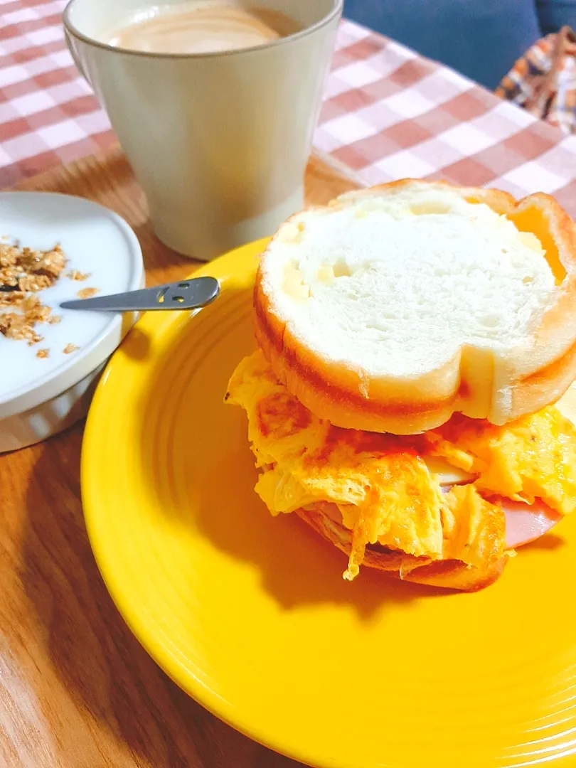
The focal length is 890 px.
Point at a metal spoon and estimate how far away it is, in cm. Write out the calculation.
Pixel: (153, 297)
Endpoints: (61, 308), (218, 289)
Size in the image = √((218 − 61)² + (308 − 289)²) = 158 px
True size ≈ 5.3 cm
Depth = focal length × true size ÷ size in the image = 890 × 5.3 ÷ 158 = 29.9 cm
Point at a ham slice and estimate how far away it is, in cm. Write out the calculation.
Pixel: (527, 520)
Endpoints: (506, 525), (560, 515)
Size in the image = √((560 − 506)² + (525 − 515)²) = 55 px
True size ≈ 1.6 cm
Depth = focal length × true size ÷ size in the image = 890 × 1.6 ÷ 55 = 25.9 cm
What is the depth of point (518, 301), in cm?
26.5
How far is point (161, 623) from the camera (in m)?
0.242
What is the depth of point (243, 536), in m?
0.271
